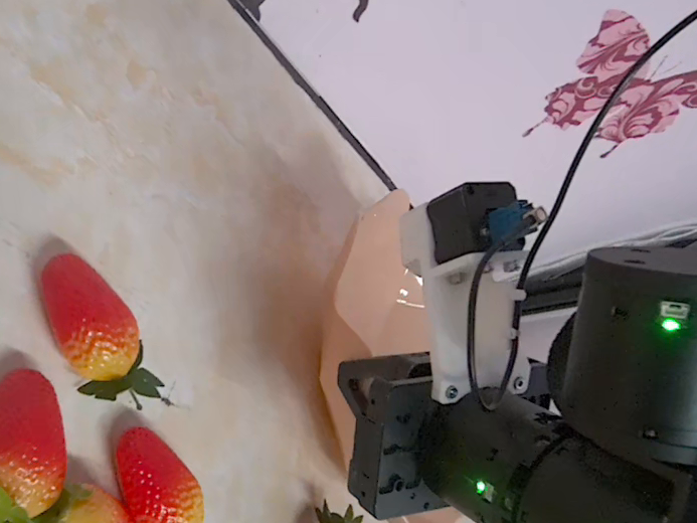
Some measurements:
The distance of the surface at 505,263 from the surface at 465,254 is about 1.9cm.
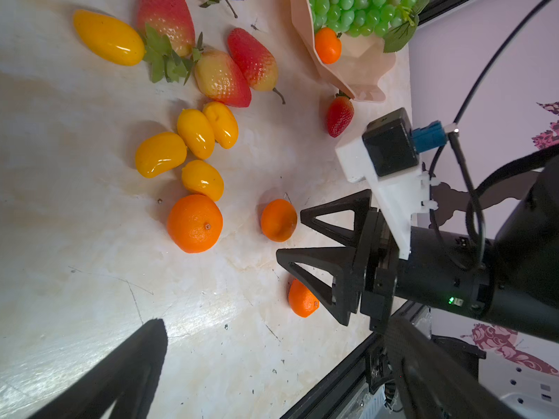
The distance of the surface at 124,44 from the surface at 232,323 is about 22.5cm.
